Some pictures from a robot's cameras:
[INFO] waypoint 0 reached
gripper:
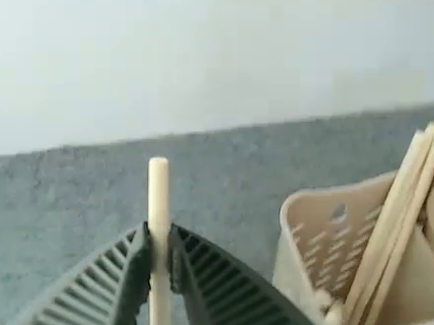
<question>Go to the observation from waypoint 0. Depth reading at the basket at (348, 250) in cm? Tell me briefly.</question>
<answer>Somewhere near 27.2 centimetres.</answer>
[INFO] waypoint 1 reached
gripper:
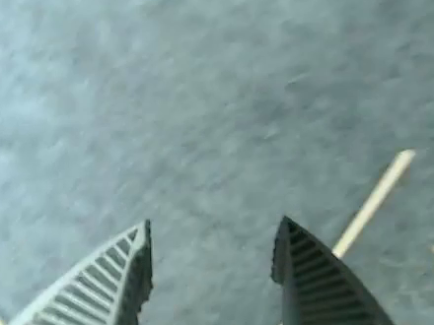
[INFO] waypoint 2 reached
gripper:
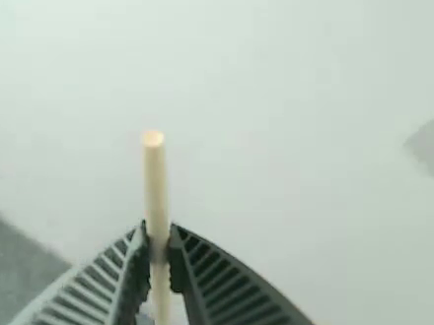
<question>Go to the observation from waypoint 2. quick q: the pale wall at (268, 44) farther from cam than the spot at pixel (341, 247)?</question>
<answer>No</answer>
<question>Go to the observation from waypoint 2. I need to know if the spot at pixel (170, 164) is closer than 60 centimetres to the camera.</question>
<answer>Yes</answer>
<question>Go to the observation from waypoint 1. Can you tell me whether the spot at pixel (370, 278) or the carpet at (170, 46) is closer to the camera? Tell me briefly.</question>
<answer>The carpet at (170, 46) is closer.</answer>
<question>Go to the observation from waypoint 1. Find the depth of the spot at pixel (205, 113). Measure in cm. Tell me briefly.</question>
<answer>Around 21.4 centimetres.</answer>
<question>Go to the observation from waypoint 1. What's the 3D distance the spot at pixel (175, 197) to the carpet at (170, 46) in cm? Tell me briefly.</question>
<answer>7.4 centimetres</answer>
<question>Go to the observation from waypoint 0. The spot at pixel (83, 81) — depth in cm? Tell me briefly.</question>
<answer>39.8 centimetres from the camera.</answer>
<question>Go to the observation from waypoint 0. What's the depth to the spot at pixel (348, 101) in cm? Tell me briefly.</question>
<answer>Close to 46.7 centimetres.</answer>
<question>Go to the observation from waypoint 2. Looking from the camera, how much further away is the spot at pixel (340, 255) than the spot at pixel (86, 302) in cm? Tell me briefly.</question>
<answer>37.9 centimetres.</answer>
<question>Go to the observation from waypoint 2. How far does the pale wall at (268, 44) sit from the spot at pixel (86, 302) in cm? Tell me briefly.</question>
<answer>I'd say 30.7 centimetres.</answer>
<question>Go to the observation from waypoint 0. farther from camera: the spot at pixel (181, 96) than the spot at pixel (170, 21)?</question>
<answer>Yes</answer>
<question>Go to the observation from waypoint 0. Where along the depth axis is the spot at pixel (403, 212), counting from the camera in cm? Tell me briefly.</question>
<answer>Approximately 23.2 centimetres.</answer>
